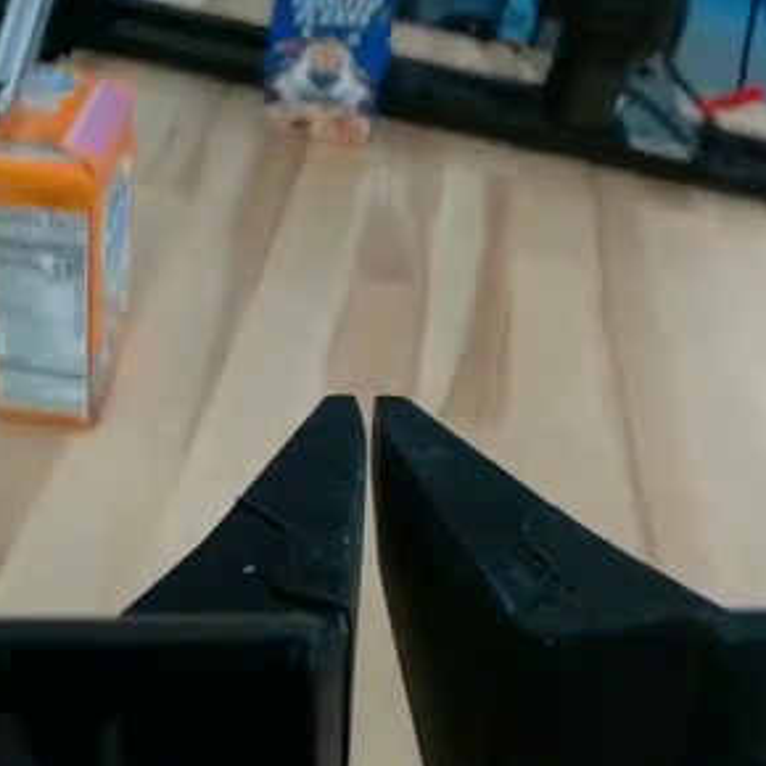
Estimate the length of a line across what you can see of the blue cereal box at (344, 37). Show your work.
Real size ≈ 7.0 cm
Opposite edges: (273, 28), (388, 44)
Apparent size = √((388 − 273)² + (44 − 28)²) = 116 px
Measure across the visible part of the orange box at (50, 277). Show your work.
Real size ≈ 13.3 cm
Opposite edges: (46, 417), (58, 69)
Apparent size = √((58 − 46)² + (417 − 69)²) = 348 px
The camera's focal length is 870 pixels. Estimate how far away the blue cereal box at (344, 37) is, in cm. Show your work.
Depth = focal length × real size / apparent size = 870 × 7.0 / 116 = 52.5 cm
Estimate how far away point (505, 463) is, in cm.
37.0
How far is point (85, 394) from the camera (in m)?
0.337
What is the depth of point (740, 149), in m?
0.620
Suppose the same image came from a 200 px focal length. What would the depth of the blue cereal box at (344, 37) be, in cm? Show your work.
Depth = focal length × real size / apparent size = 200 × 7.0 / 116 = 12.1 cm
